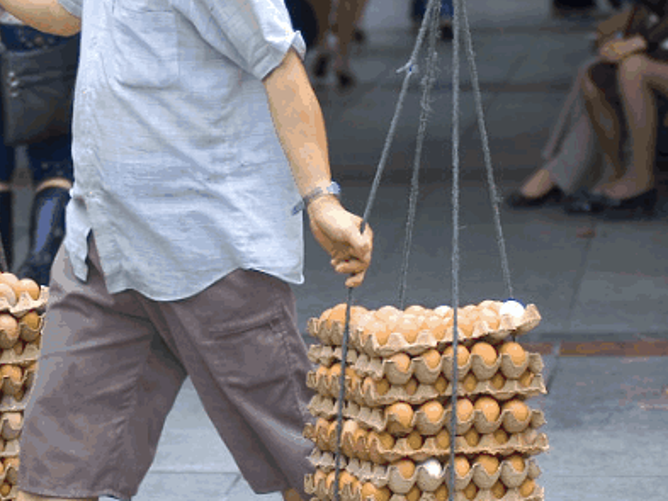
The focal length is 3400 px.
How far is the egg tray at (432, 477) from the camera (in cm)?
581.2
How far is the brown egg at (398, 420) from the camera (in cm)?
575.6
